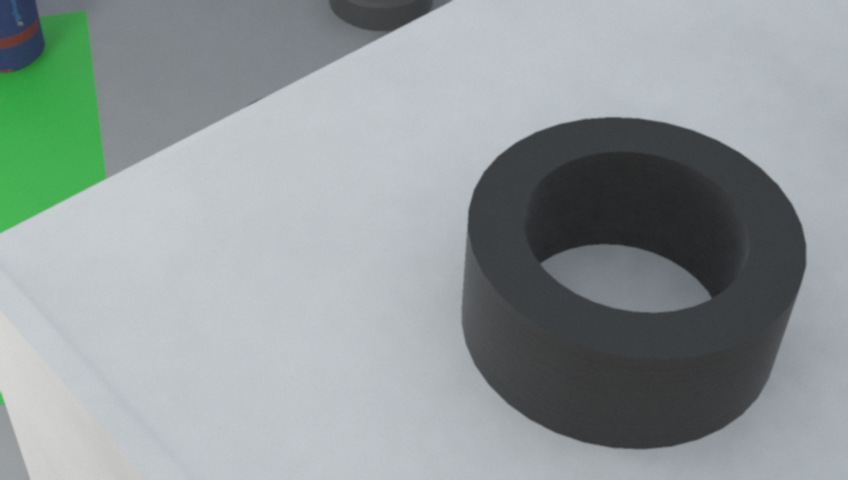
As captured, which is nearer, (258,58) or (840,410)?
(840,410)

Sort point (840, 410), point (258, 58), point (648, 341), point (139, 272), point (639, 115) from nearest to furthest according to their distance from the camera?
point (648, 341) < point (840, 410) < point (139, 272) < point (639, 115) < point (258, 58)

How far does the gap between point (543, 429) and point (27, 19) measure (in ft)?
3.046

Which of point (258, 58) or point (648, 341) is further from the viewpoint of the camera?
point (258, 58)

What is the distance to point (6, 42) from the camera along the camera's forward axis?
123.2 centimetres

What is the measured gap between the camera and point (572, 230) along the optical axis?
498mm

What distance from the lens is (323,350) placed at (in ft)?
1.536

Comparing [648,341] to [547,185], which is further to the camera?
[547,185]

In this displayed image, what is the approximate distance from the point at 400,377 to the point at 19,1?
0.879 m

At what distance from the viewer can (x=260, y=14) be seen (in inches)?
52.68

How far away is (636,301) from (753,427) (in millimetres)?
65

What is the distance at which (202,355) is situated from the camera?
0.465 m

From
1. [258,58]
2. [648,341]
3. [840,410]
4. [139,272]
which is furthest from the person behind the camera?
[258,58]

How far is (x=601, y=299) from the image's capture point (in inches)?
19.23

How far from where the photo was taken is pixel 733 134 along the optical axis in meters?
0.554

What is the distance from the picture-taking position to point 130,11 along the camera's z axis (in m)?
1.336

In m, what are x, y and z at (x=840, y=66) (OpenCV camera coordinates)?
(0.185, -0.077, 0.588)

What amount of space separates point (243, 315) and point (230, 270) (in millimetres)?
23

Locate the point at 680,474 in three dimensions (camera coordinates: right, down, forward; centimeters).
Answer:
(8.4, 7.7, 43.6)

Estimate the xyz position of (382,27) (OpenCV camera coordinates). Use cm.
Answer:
(-4.1, -21.1, 131.6)

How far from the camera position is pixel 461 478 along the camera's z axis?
0.432 m

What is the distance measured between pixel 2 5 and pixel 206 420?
0.865 meters

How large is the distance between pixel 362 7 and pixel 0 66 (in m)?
0.349
